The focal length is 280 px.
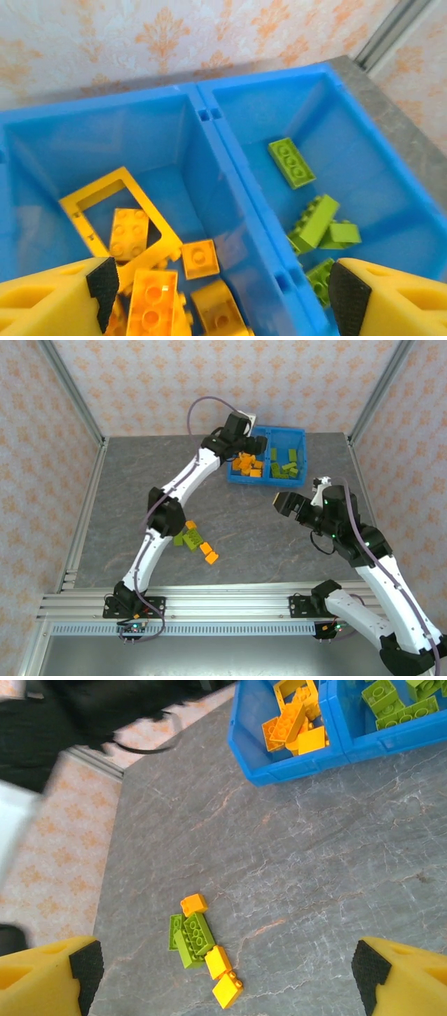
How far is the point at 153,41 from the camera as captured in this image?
283mm

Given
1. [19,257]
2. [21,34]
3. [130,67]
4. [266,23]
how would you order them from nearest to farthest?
[19,257] < [21,34] < [130,67] < [266,23]

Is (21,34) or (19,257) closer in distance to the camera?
(19,257)

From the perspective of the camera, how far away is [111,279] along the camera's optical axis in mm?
91

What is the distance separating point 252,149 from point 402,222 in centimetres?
17.7

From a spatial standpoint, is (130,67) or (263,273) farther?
(130,67)

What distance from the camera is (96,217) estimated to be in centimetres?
26.8

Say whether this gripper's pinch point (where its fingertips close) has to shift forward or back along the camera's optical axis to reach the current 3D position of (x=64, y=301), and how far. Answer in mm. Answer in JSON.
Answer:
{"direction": "back", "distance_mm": 29}

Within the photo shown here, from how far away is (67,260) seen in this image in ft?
0.78

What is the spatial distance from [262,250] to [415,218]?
0.504ft

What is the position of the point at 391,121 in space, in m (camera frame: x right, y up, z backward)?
(0.280, 0.078, -0.445)

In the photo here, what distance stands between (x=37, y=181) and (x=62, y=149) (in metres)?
0.03

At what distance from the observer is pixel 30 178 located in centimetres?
20.6

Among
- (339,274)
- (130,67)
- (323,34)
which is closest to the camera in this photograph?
(339,274)

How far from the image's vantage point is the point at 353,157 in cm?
27.8

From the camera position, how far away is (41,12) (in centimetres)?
21.3

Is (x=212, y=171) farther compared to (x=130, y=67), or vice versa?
(x=130, y=67)

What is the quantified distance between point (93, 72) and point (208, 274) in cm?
23.1

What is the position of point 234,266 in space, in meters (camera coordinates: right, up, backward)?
(0.012, -0.082, -0.231)

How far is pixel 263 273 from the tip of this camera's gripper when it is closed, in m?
0.10

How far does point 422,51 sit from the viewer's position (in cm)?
46.4

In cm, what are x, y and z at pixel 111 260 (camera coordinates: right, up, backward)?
(-3.6, -3.1, -9.2)

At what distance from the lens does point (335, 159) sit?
11.89 inches

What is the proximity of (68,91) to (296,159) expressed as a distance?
26.9 centimetres

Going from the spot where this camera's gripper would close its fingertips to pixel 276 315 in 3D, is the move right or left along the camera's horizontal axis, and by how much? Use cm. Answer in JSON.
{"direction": "right", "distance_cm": 3.6}

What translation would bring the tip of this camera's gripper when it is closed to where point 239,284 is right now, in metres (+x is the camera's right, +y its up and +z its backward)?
(0.015, -0.063, -0.137)
